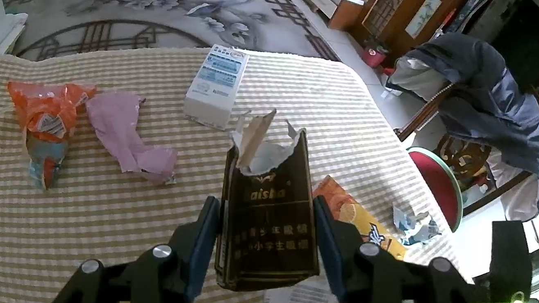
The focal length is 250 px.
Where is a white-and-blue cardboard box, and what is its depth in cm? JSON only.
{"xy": [215, 87], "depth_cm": 27.0}
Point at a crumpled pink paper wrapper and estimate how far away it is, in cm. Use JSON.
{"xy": [125, 136], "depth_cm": 19.1}
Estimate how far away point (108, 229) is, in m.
0.180
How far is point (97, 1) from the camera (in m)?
0.364
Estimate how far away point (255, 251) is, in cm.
9.6
